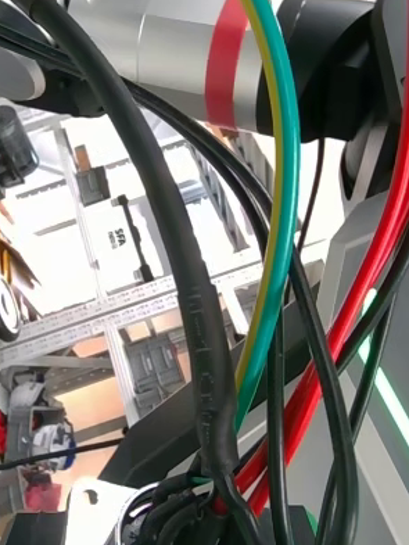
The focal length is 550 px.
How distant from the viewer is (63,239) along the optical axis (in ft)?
10.672

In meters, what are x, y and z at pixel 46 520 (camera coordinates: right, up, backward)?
(-0.030, -0.047, -0.101)

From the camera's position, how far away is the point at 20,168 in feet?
9.306

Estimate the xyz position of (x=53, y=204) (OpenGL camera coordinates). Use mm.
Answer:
(-929, 416, -3303)

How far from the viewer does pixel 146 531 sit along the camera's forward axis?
0.299 ft

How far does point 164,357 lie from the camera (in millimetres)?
2996

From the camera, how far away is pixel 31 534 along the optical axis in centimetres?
9.7

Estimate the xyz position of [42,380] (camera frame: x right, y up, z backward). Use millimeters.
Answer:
(-929, -622, -3058)

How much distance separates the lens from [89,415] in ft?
10.090

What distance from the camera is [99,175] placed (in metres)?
3.207

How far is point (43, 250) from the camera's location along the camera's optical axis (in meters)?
3.221

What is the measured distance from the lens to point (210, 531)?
0.090m
